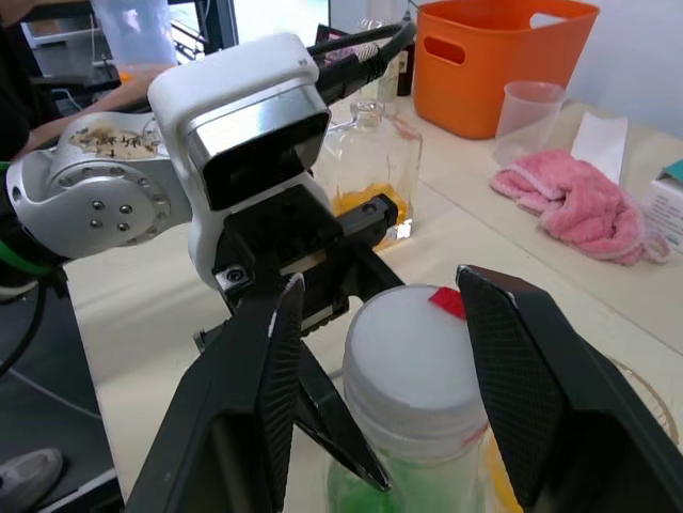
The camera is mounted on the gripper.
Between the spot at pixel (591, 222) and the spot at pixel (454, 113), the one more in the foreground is the spot at pixel (591, 222).
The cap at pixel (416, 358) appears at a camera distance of 9.7 centimetres.
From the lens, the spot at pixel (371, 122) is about 34.8 centimetres away.
